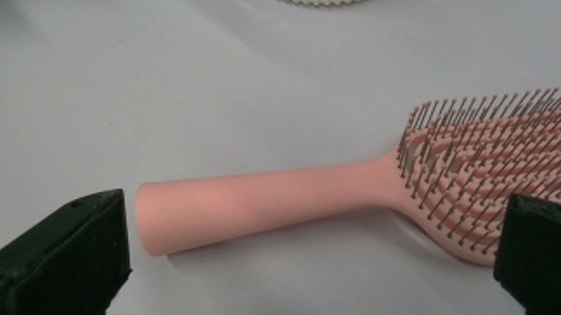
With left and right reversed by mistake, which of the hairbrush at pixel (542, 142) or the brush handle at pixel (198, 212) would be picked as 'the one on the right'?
the brush handle

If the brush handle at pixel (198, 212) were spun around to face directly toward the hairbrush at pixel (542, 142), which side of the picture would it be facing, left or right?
right

